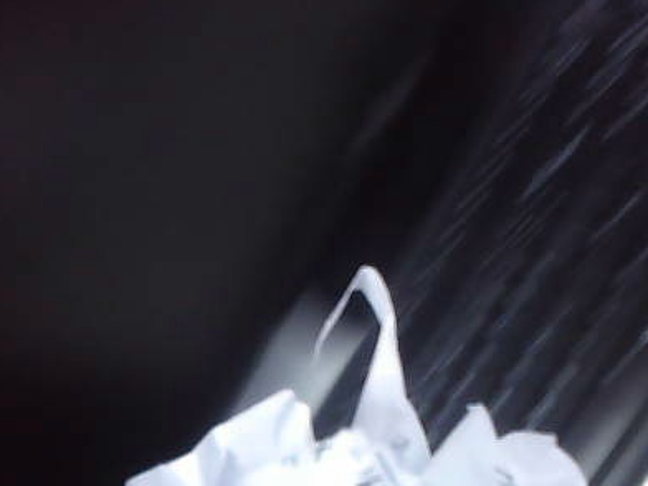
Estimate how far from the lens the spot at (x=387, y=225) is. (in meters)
I'd estimate 0.386 m.

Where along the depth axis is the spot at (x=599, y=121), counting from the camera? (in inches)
About 13.1 in.

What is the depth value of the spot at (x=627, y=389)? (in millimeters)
309 mm, roughly.

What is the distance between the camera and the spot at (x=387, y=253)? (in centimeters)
38.6 cm or so.

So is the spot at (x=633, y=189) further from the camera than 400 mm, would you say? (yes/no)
no

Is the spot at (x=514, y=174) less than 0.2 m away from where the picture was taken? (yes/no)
no

